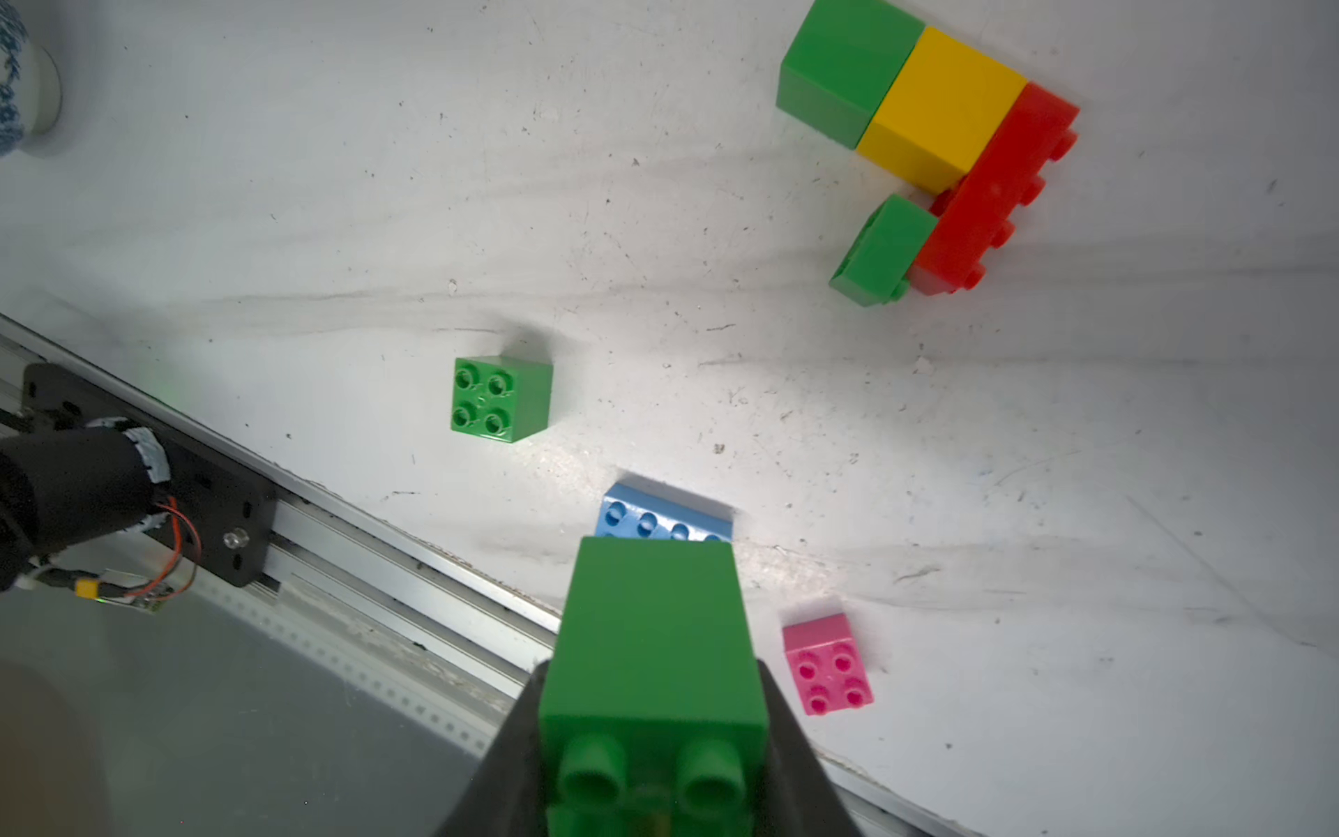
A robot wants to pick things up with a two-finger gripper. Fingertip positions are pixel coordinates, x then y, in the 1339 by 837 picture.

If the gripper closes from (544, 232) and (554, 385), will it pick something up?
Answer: No

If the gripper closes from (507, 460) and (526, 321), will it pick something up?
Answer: Yes

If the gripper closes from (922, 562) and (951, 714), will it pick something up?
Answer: No

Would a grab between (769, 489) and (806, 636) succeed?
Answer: No

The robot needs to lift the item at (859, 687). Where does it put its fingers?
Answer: [[770, 669], [881, 642]]

